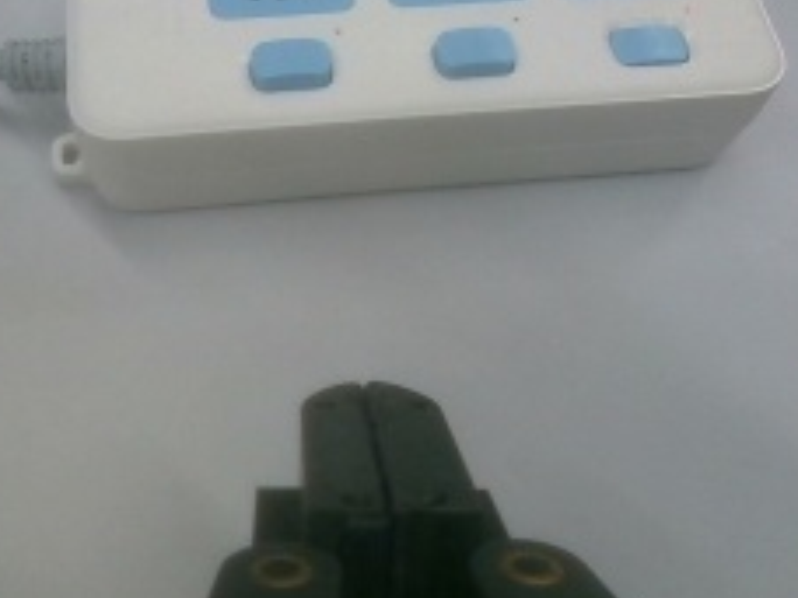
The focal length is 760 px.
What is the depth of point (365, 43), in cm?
17.3
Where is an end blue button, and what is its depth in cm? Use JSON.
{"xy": [288, 61], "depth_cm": 16.7}
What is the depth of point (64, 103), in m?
0.202
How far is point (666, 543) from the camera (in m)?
0.165
